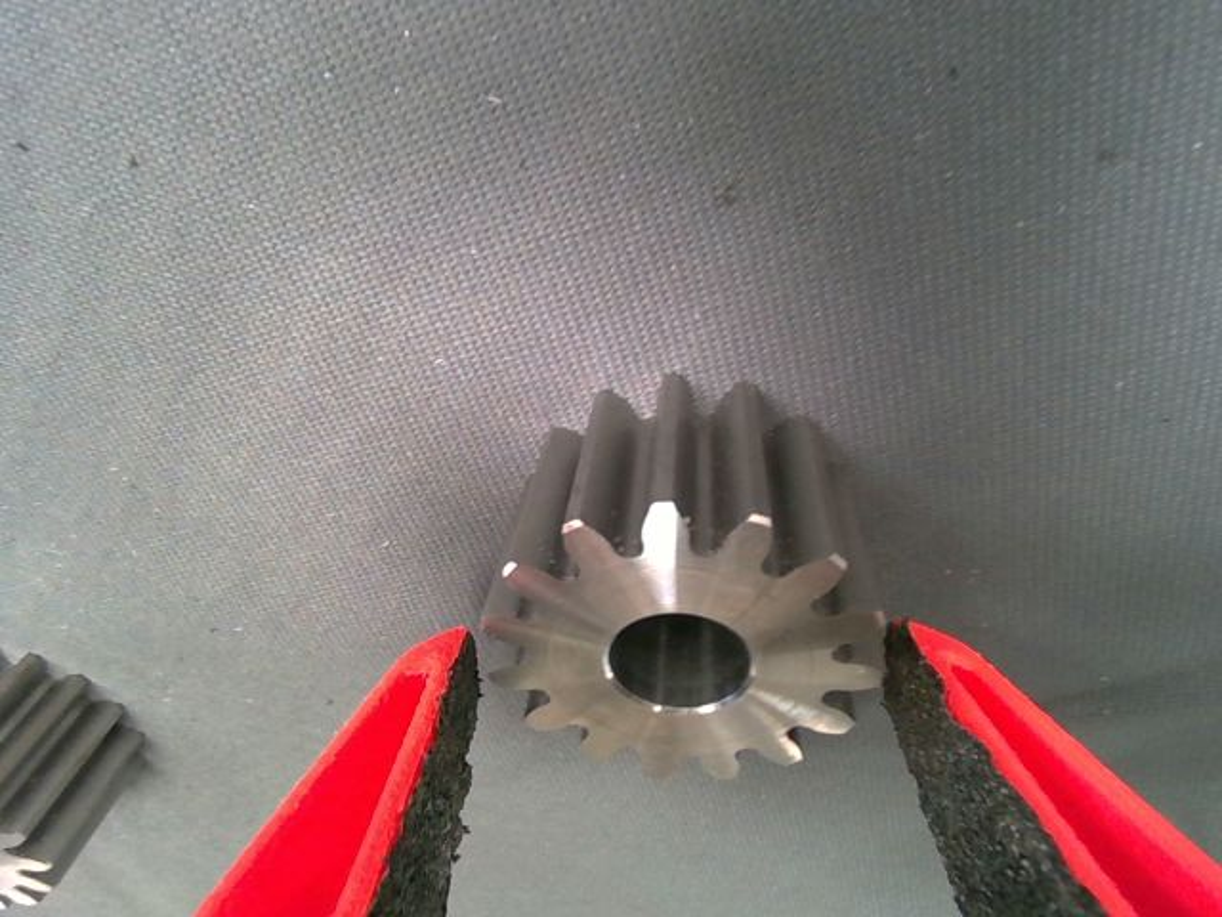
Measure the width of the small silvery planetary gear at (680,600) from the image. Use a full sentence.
A gripper closing on the small silvery planetary gear at (680,600) needs an opening of about 43 millimetres.
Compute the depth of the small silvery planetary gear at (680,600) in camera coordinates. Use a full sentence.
Looking through the camera, the small silvery planetary gear at (680,600) is about 82 millimetres away.
